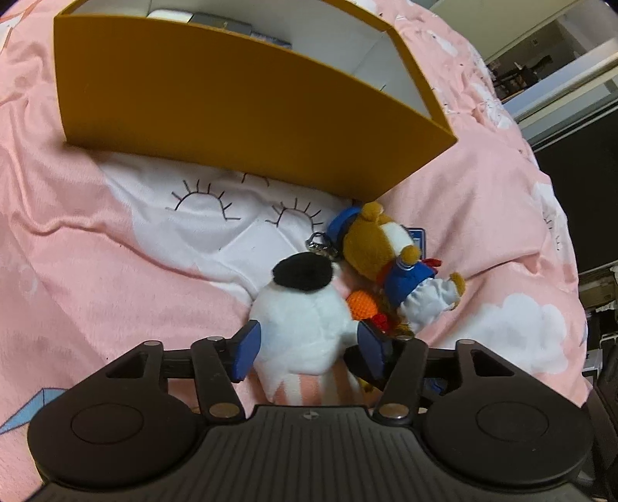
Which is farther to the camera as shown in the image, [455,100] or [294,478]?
[455,100]

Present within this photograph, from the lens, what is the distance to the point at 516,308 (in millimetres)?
214

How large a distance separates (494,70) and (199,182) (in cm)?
488.6

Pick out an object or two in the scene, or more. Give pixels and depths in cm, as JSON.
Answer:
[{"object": "brown bear plush", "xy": [390, 247], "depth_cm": 21.9}, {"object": "open yellow box", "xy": [231, 112], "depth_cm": 16.2}, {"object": "white plush toy", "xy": [304, 320], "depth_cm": 14.9}, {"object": "metal keychain clip", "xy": [321, 245], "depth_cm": 26.1}]

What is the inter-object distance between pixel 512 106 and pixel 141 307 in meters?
3.781

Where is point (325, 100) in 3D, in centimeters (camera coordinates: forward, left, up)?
(15.9, -0.9, 9.8)

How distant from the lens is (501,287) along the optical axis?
0.227 meters

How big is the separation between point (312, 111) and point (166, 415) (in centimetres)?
17.7

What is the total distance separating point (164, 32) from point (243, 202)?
5.97 inches

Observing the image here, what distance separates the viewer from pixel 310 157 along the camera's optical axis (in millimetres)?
214

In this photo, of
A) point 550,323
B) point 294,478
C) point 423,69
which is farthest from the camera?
point 423,69

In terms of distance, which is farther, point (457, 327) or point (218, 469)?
point (457, 327)

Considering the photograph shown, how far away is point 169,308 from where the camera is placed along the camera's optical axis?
0.563 ft

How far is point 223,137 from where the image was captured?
18.3 cm

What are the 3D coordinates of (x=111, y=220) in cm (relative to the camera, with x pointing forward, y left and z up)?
(15.7, 13.1, 2.5)

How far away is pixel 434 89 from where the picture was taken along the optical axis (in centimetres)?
45.4

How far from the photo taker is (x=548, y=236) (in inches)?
11.07

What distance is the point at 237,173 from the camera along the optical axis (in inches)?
8.89
